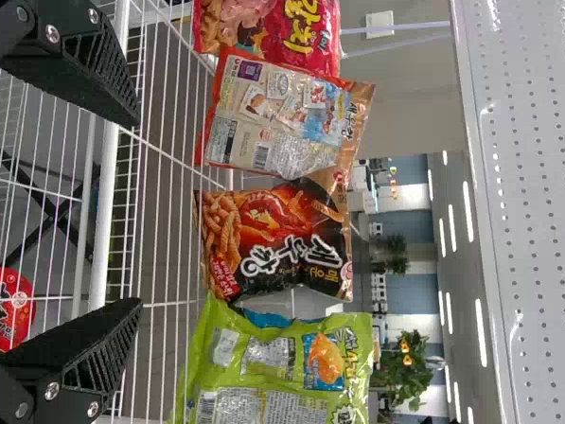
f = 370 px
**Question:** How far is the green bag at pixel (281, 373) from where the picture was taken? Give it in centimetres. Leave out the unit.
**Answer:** 44.3

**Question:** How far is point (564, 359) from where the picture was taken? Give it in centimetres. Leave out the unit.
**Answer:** 40.7

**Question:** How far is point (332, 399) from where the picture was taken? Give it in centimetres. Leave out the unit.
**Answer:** 44.7

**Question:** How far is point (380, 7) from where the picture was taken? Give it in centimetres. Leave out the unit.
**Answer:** 161.4

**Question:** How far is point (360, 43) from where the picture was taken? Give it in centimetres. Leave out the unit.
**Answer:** 162.0

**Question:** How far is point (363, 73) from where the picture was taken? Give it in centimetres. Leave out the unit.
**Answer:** 158.5

